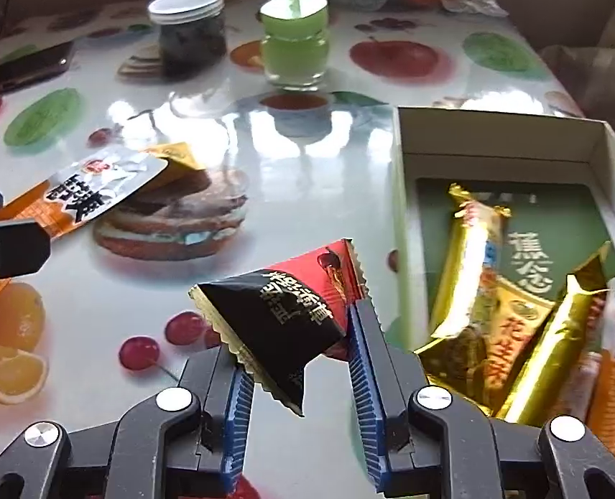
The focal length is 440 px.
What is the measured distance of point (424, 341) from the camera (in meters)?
0.157

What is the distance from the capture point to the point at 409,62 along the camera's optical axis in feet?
1.185

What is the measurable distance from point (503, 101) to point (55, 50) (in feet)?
1.559

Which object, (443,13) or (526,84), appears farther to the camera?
(443,13)

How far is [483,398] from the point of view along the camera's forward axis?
0.468 feet

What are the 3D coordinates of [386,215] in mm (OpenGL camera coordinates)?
(44, 18, -243)

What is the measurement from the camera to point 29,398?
0.573ft

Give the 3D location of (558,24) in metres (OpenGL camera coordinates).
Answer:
(0.394, 0.335, -0.536)

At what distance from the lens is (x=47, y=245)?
0.130 metres

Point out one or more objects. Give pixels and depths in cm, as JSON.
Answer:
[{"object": "green box", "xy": [400, 214], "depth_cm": 20.7}, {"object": "black-and-red packet", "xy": [292, 314], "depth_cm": 9.7}]

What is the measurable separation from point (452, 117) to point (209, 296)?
20.5cm

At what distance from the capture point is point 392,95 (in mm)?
324

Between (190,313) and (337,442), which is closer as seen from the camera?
(337,442)

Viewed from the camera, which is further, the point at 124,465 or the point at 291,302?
the point at 291,302

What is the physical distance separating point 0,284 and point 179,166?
0.148 metres

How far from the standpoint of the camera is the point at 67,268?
224 millimetres

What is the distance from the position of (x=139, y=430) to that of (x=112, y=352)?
5.42 inches

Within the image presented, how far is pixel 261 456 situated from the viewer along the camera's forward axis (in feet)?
0.535
